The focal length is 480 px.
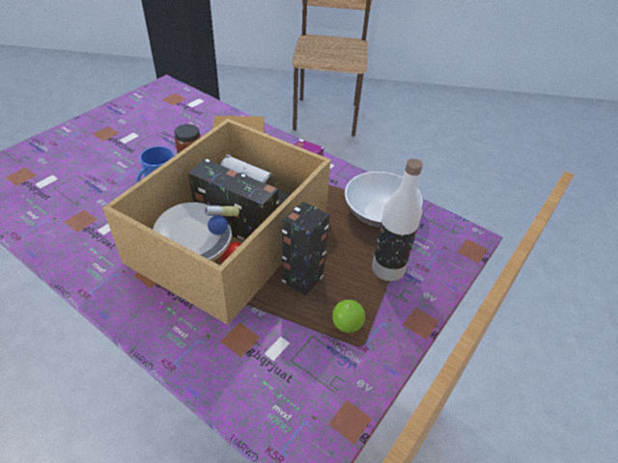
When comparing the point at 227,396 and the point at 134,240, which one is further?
the point at 134,240

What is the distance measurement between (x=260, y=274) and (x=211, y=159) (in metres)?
0.357

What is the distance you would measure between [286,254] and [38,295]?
160.5 centimetres

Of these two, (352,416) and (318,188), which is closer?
(352,416)

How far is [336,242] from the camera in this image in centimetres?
114.5

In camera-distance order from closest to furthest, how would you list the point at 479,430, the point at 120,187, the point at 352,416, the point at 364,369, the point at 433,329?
1. the point at 352,416
2. the point at 364,369
3. the point at 433,329
4. the point at 120,187
5. the point at 479,430

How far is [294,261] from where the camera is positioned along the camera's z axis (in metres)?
0.978

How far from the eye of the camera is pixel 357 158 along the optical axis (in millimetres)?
2884

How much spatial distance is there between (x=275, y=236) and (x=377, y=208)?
1.135 ft

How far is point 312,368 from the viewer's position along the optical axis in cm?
91.2

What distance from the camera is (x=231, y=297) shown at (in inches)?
36.60

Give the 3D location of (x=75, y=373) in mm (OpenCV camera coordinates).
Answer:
(-901, 550, 1836)

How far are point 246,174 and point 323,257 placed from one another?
288 mm

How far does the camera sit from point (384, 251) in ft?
3.322

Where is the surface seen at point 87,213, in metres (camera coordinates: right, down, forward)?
(-0.551, -0.044, 1.181)

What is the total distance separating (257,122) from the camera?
1.372 metres

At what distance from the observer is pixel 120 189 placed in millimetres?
1249
